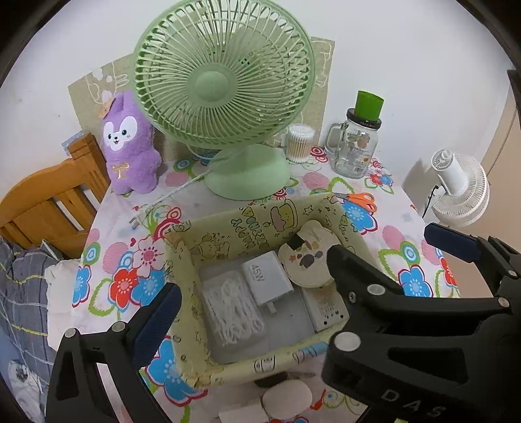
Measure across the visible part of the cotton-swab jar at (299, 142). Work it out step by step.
Actual span ~ 5.2 cm
Opposite edges: (287, 141), (312, 144)
Span in pixels = sqrt((312 - 287)**2 + (144 - 141)**2) = 25 px
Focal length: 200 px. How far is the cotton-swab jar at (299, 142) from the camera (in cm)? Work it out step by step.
Distance from the camera = focal length * actual span / span in pixels = 200 * 5.2 / 25 = 41.6 cm
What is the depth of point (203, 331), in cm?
18.4
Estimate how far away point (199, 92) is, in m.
0.161
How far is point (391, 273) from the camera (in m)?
0.265
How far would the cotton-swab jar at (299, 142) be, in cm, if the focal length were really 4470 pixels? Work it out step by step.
Distance from the camera = focal length * actual span / span in pixels = 4470 * 5.2 / 25 = 929.8 cm
